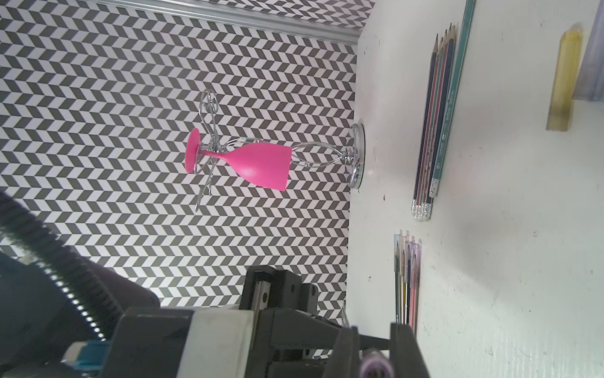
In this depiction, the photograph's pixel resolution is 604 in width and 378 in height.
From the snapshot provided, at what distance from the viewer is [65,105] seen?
2.489 ft

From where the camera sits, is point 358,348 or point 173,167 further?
point 173,167

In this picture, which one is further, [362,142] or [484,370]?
[362,142]

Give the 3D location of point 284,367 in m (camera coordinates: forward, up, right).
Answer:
(0.176, -0.096, -0.008)

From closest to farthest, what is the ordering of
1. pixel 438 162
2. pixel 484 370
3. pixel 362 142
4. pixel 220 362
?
pixel 220 362, pixel 484 370, pixel 438 162, pixel 362 142

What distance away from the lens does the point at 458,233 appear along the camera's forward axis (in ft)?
0.74

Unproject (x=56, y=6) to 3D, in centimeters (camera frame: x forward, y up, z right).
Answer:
(73.6, 37.3, -51.7)

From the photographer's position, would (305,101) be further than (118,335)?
Yes

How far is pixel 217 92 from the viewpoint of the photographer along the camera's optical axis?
0.76m

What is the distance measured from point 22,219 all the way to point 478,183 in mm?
248

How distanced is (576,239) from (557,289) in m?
0.03

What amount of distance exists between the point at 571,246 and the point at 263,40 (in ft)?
2.51

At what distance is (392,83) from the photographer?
40.4 cm

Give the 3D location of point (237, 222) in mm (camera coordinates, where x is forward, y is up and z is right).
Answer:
(792, -81, -153)

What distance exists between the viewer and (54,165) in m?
0.77

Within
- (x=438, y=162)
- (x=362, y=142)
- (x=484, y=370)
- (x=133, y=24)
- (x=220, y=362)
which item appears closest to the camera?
(x=220, y=362)

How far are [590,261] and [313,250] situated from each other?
0.71 m

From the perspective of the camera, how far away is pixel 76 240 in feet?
2.59

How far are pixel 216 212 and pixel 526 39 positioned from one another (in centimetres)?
73.6

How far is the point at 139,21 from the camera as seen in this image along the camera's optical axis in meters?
0.74

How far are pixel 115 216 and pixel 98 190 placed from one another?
6.6cm

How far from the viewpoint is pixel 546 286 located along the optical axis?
13.7 cm

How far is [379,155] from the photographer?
456mm
